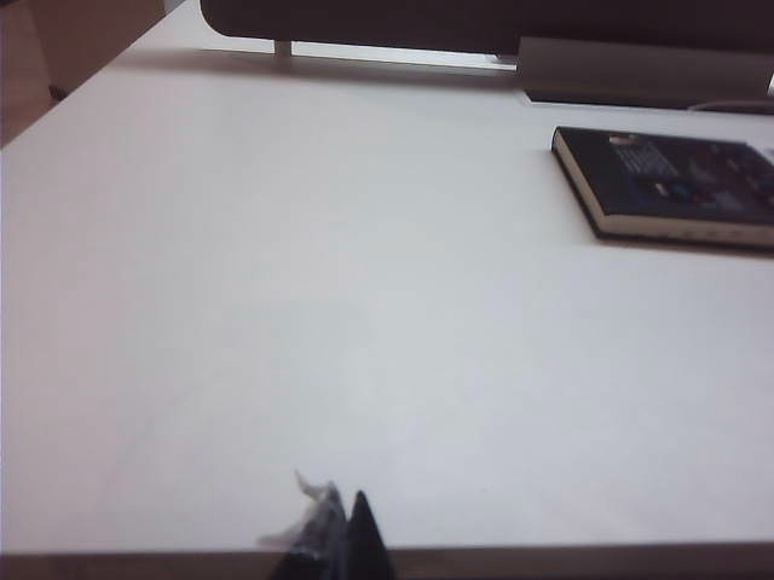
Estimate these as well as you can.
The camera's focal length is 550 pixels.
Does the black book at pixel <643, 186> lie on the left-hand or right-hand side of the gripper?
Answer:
It's right for the black book at pixel <643, 186>.
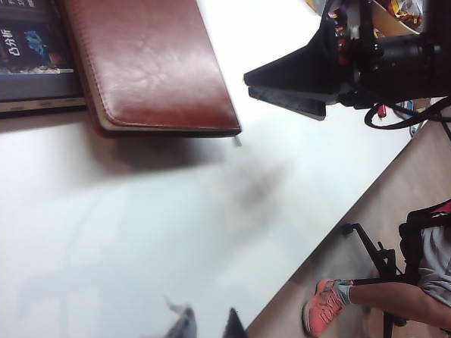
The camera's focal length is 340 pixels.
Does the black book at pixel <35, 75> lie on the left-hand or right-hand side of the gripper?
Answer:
It's left for the black book at pixel <35, 75>.
